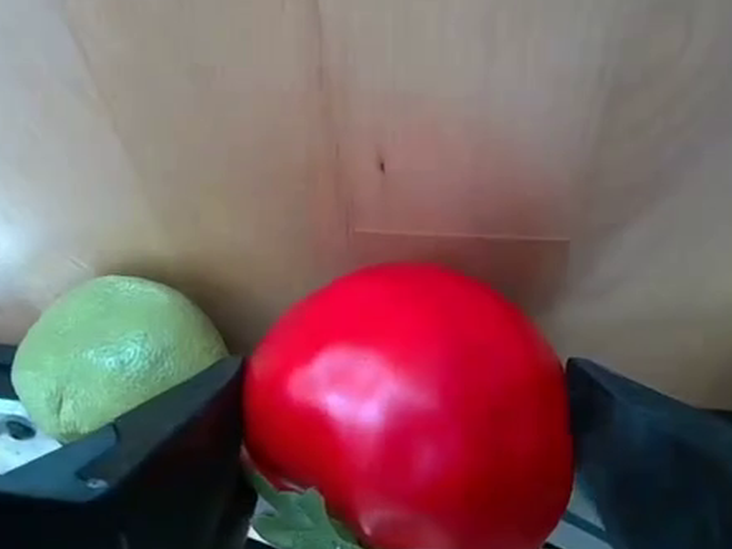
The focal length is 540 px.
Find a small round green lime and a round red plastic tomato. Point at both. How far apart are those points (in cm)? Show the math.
Small round green lime: at (114, 349), depth ≈ 13.0 cm
Round red plastic tomato: at (405, 419), depth ≈ 8.0 cm
Gap in the image plane ≈ 6.7 cm
Depth gap = 13.0 − 8.0 = 5.0 cm
Total distance = √(gap in the image plane² + depth gap²) = √(6.7² + 5.0²) = 8.4 cm
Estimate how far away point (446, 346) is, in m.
0.085
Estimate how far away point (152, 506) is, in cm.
6.5
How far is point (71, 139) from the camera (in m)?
0.118
